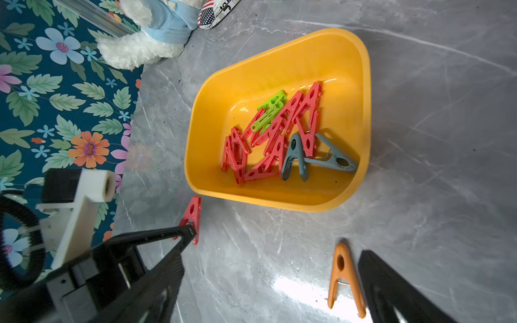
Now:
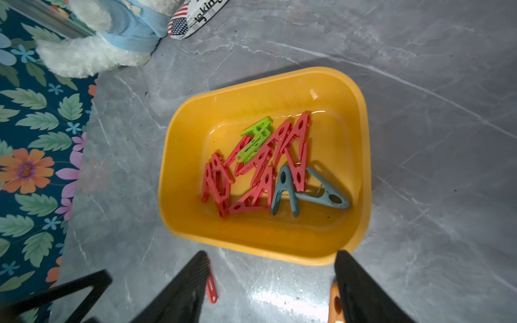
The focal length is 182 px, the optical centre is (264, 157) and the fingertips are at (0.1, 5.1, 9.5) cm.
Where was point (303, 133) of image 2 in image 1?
[313, 102]
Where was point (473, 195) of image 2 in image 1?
[496, 153]
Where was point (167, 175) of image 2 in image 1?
[192, 146]
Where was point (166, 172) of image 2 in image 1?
[191, 144]
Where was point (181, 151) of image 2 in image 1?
[205, 126]
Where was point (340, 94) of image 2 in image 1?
[349, 57]
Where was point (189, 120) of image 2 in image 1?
[212, 97]
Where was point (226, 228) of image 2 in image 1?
[242, 191]
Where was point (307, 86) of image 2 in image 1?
[317, 53]
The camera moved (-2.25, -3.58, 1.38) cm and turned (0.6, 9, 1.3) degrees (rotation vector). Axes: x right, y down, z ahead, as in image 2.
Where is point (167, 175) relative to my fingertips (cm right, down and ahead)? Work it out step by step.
In image 1: (192, 146)
Lens distortion: small
Without the rotation = (192, 146) rotated by (-0.6, -9, -1.3) degrees = (156, 149)
Disparity in y = 149 - 175 = -26 px
Pixels from centre = 149 - 157 = -8 px
Depth = (focal length × move down - pixels from centre × move ahead) / disparity = (182 × (-3.58) - (-8) × 1.38) / (-26) = (-651.56 - (-11.04)) / (-26) = -640.52 / (-26) = 24.6 cm
Right of the camera ≈ -13.3 cm
Down from the camera ≈ 2.2 cm
From the fingertips = (right, down, depth) - fingertips = (-13.3, 2.2, 24.6) - (0.1, 5.1, 9.5) = (-13.4, -2.9, 15.1) cm
Between the fingers? no
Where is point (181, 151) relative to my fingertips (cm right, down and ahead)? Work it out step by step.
In image 1: (205, 126)
Lens distortion: small
Without the rotation = (205, 126) rotated by (-0.6, -9, -1.3) degrees = (171, 128)
Disparity in y = 128 - 151 = -23 px
Pixels from centre = 128 - 157 = -29 px
Depth = (focal length × move down - pixels from centre × move ahead) / disparity = (182 × (-3.58) - (-29) × 1.38) / (-23) = (-651.56 - (-40.02)) / (-23) = -611.54 / (-23) = 26.6 cm
Right of the camera ≈ -12.3 cm
Down from the camera ≈ -0.8 cm
From the fingertips = (right, down, depth) - fingertips = (-12.3, -0.8, 26.6) - (0.1, 5.1, 9.5) = (-12.4, -5.9, 17.1) cm
Between the fingers? no
